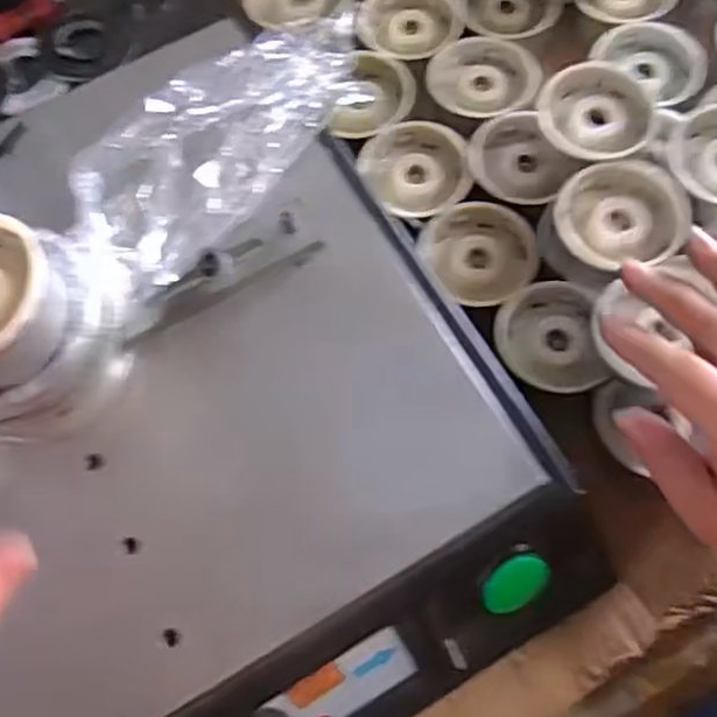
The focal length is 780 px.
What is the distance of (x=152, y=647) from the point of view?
34.4 centimetres

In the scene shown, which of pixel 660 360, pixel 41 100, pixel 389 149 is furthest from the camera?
pixel 389 149

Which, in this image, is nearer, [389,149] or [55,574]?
[55,574]

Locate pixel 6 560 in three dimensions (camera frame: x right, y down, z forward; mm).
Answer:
(-122, 69, 281)

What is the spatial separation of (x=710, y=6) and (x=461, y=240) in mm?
254

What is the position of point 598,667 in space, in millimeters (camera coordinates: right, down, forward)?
(122, 156, 402)

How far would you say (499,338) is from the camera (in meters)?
0.444

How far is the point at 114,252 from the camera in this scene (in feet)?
1.247

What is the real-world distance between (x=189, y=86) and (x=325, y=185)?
9.1cm

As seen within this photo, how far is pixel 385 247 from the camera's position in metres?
0.415

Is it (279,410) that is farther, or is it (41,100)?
(41,100)

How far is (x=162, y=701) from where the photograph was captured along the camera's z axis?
0.335 metres

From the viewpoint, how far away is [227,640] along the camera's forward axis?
346 millimetres

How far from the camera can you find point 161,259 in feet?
1.222

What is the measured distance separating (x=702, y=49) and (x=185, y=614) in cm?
46.4

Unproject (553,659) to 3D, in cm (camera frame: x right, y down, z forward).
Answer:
(10.0, 15.4, 40.8)

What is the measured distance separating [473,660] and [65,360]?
24.7 centimetres

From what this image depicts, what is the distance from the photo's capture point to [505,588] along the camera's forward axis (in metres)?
0.378

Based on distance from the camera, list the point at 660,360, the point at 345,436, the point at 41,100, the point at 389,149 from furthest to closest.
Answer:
the point at 389,149 → the point at 41,100 → the point at 345,436 → the point at 660,360

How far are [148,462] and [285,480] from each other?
65 millimetres

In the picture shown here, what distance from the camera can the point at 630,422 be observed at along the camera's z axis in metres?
0.377

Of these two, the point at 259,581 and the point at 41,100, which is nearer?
the point at 259,581

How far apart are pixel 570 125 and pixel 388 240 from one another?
13.6 centimetres
